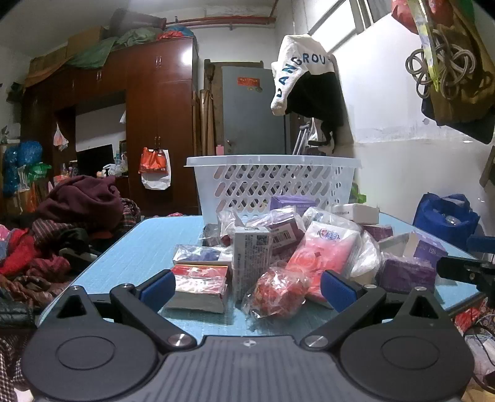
I'm curious how wide the red bagged ball is. Use centimetres. Write numbers in words.
Four centimetres.
For this image, determine the depth of the red-and-white box at (199, 285). Use centimetres. Write numbers in words.
Nineteen centimetres.
What is the distance between the camera and the dark wardrobe in centimetres? Write numbers in words.
Two hundred eighteen centimetres.
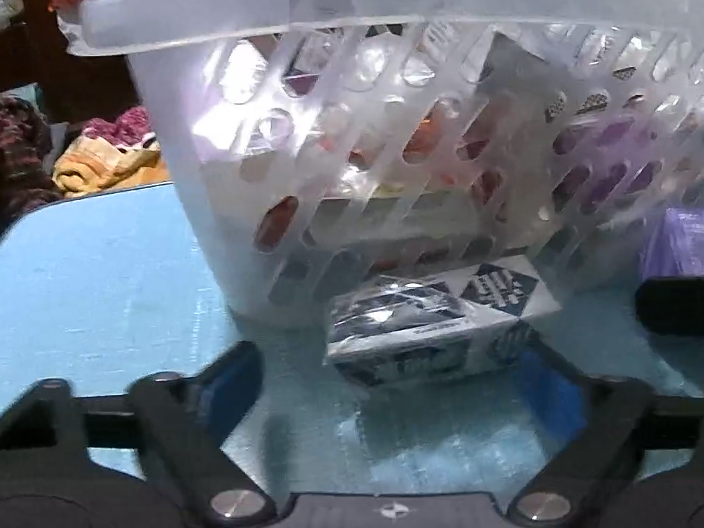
I'm curious how wide the grey packet is. Use centimetres. Write numbers in words.
Three centimetres.
For this image, determine the depth of the grey packet. Use centimetres. Write numbers in words.
Fourteen centimetres.
What is the distance between the camera and the basket in centimetres? Write numbers in words.
Fifteen centimetres.
